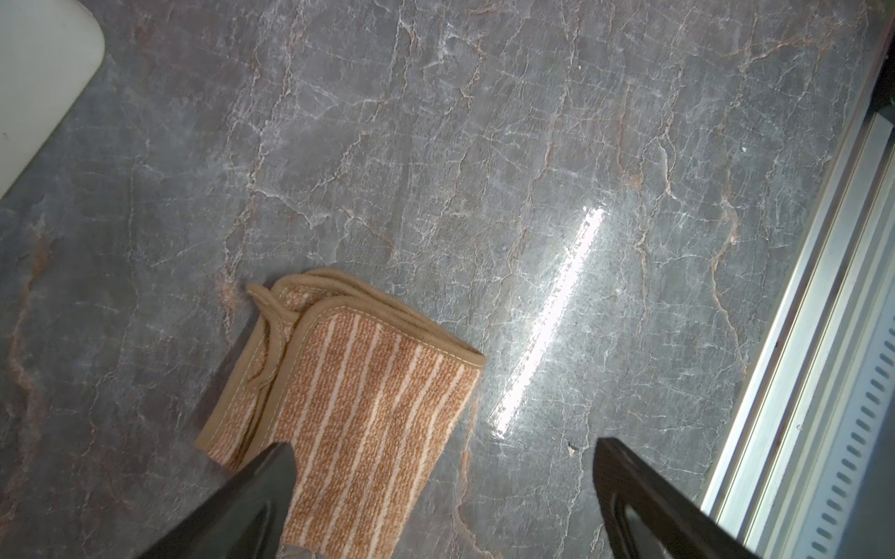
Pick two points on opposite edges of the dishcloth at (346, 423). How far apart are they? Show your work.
Real span ≈ 12.4 cm
Endpoints: (234, 368), (434, 467)
Span in the image = √((434 − 234)² + (467 − 368)²) = 223 px
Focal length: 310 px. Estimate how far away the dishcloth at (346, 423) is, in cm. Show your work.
Depth = focal length × real span ÷ span in the image = 310 × 12.4 ÷ 223 = 17.2 cm
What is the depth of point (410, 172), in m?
0.208
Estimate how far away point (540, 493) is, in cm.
21.6
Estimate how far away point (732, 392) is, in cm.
24.1
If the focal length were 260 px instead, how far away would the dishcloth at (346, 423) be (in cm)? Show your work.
Depth = focal length × real span ÷ span in the image = 260 × 12.4 ÷ 223 = 14.5 cm
